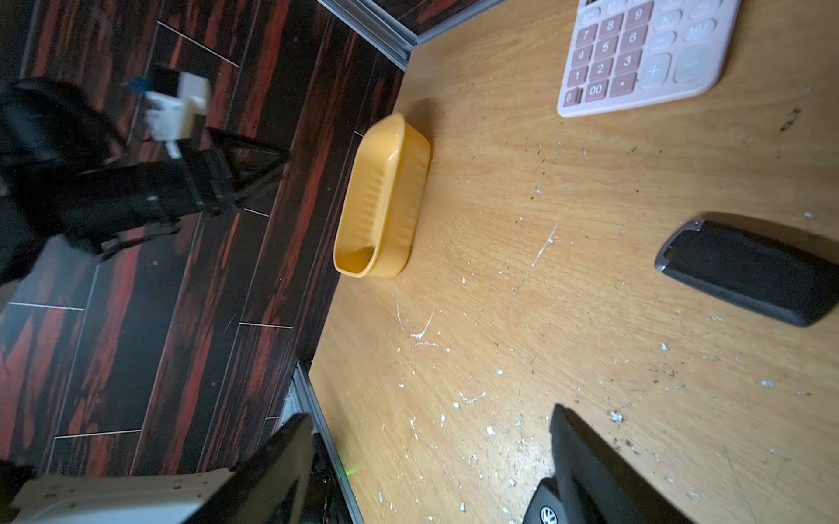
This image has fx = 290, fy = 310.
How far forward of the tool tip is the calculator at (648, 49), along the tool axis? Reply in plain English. To be level with the calculator at (648, 49), the gripper must still advance 21.6 cm.
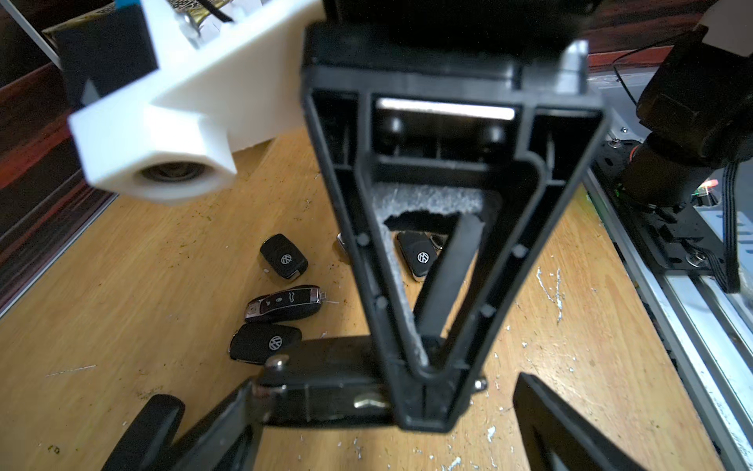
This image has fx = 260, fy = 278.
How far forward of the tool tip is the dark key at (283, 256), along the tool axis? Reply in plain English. To be level with the dark key at (283, 256), the gripper must still advance 19.5 cm.
